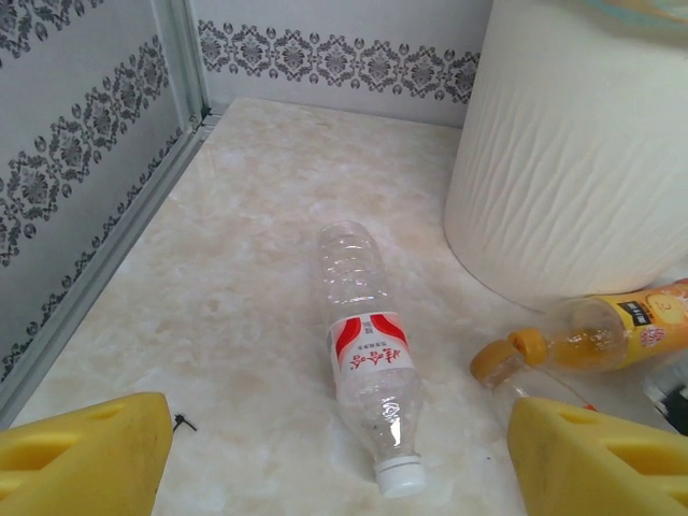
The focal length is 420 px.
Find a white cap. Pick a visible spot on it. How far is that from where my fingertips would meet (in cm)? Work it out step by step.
Where the fingertips would meet: pixel (340, 415), depth: about 9.4 cm
White cap: pixel (400, 475), depth: about 26.9 cm
Ahead = object depth - fingertip depth = 26.9 - 9.4 = 17.5 cm
Right of the fingertips: about 4.0 cm
Down from the fingertips: about 10.3 cm
Straight-line distance = sqrt(ahead^2 + right^2 + down^2) = sqrt(17.5^2 + 4.0^2 + 10.3^2) = 20.7 cm
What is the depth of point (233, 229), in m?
0.465
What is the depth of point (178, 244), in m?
0.446
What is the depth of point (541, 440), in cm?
8.1
